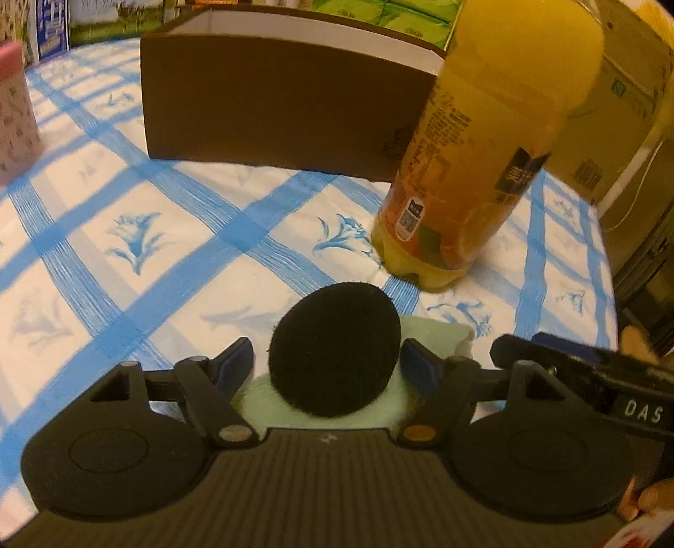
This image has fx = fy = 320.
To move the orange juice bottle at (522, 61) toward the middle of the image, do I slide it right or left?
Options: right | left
left
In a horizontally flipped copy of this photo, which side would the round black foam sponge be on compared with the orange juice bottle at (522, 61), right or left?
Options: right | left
right
